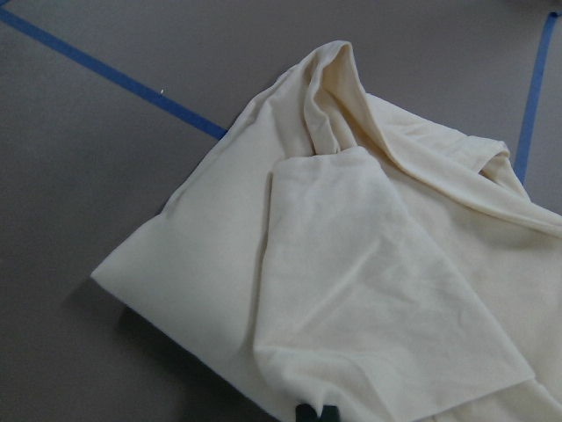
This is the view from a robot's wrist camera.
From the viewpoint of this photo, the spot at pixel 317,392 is 16.8 cm away.
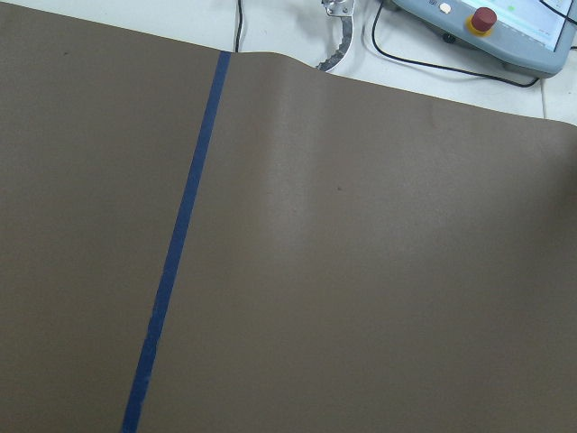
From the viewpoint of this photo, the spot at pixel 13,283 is 29.3 cm away.
